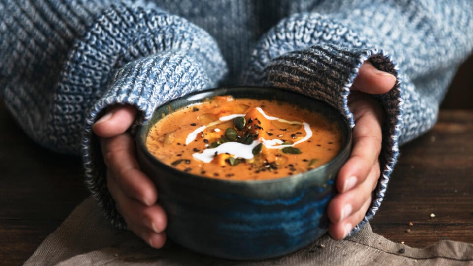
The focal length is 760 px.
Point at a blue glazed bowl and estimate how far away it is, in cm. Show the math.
Location: (246, 201)
Opposite edges: (158, 199), (334, 189)
Span in the image = √((334 − 158)² + (199 − 189)²) = 176 px
Physical span ≈ 10.6 cm
Depth = focal length × physical span / span in the image = 760 × 10.6 / 176 = 45.8 cm
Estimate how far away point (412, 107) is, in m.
0.630
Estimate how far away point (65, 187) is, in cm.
60.4
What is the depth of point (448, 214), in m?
0.557
